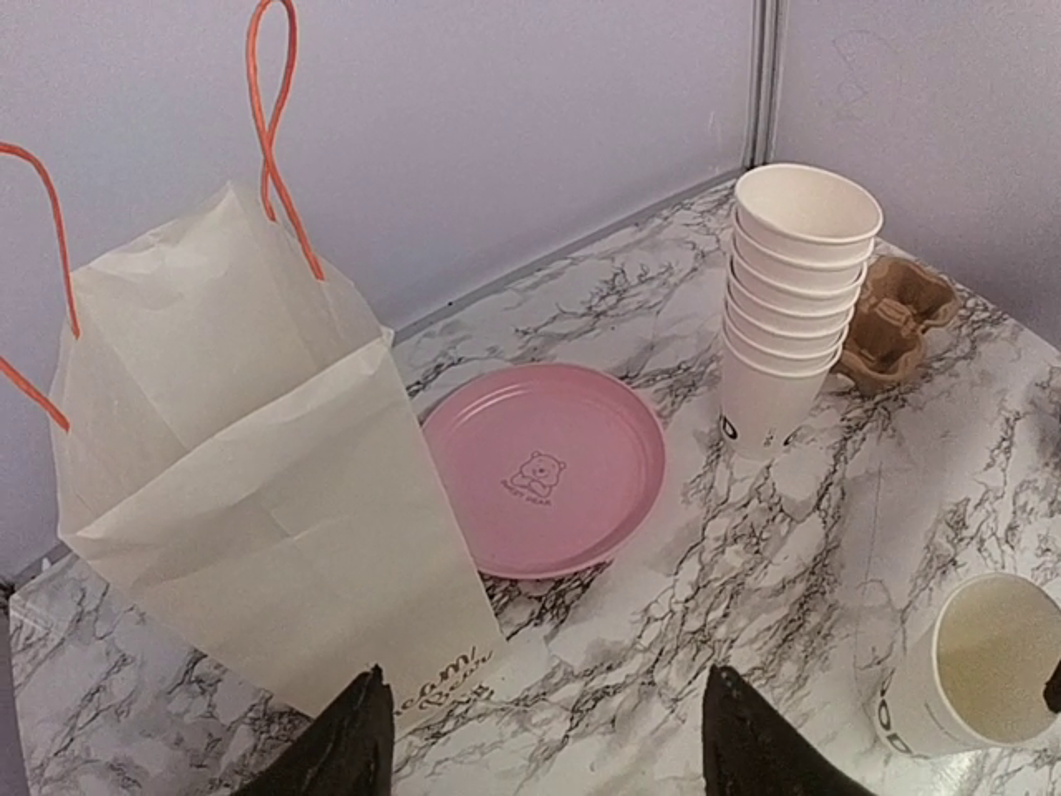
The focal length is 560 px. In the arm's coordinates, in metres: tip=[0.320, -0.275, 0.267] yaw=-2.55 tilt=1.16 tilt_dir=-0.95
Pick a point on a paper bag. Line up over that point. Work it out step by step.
Paper bag: at (252, 488)
Going straight down, the gripper lands at: (586, 783)
Offset right in the picture ≈ -0.082 m
Offset up in the picture ≈ 0.057 m
Picture right, in the arm's axes = (cos(yaw), sin(yaw)) = (cos(-2.55), sin(-2.55)) = (-0.830, -0.558)
Picture up, in the arm's axes = (-sin(yaw), cos(yaw)) = (0.558, -0.830)
Move = offset right × picture right + offset up × picture up = -0.082 × (-0.830, -0.558) + 0.057 × (0.558, -0.830) = (0.100, -0.002) m
Goal = tip + move = (0.320, -0.275) + (0.100, -0.002) = (0.420, -0.277) m
Length of the move = √(0.100² + (-0.002)²) = 0.100 m
Lined up before moving (within 0.02 m)? 0.100 ≥ 0.02, so no
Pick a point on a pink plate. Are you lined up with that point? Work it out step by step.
Pink plate: at (551, 456)
Going straight down, the gripper lands at: (586, 783)
Offset right in the picture ≈ -0.016 m
Offset up in the picture ≈ 0.245 m
Picture right, in the arm's axes = (cos(yaw), sin(yaw)) = (cos(-2.55), sin(-2.55)) = (-0.830, -0.558)
Picture up, in the arm's axes = (-sin(yaw), cos(yaw)) = (0.558, -0.830)
Move = offset right × picture right + offset up × picture up = -0.016 × (-0.830, -0.558) + 0.245 × (0.558, -0.830) = (0.150, -0.194) m
Goal = tip + move = (0.320, -0.275) + (0.150, -0.194) = (0.470, -0.469) m
Length of the move = √(0.150² + (-0.194)²) = 0.245 m
Lined up (within 0.02 m)? 0.245 ≥ 0.02, so no
